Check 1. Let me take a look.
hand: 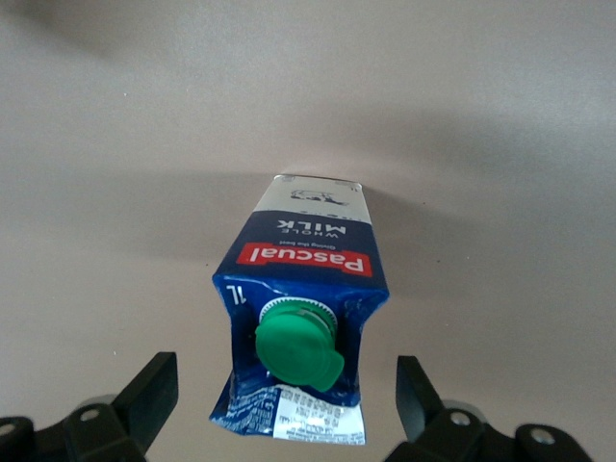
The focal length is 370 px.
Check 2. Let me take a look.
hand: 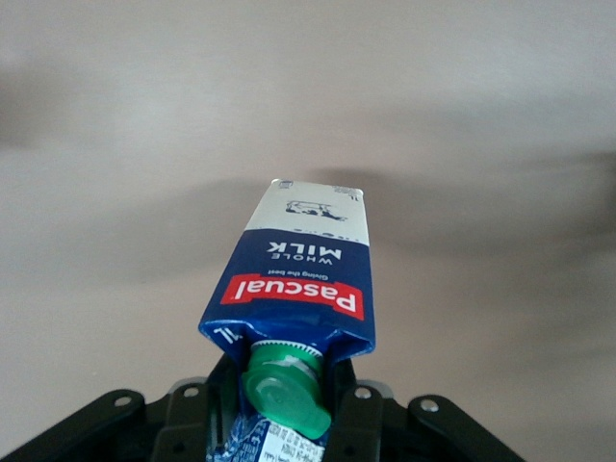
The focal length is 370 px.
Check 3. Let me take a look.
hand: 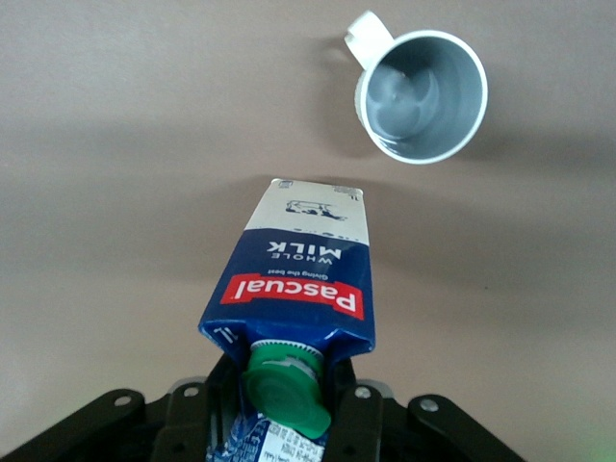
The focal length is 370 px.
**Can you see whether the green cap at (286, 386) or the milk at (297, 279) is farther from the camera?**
the milk

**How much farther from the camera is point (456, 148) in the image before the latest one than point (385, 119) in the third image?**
2.4 inches

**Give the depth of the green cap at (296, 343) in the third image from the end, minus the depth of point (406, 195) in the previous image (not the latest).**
-10.9 inches

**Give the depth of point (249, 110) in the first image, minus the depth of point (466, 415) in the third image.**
7.7 inches

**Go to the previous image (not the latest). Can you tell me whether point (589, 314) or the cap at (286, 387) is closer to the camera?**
the cap at (286, 387)

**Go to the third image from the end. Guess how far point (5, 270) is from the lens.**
approximately 14.3 inches

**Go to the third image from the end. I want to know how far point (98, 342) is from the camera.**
approximately 15.4 inches

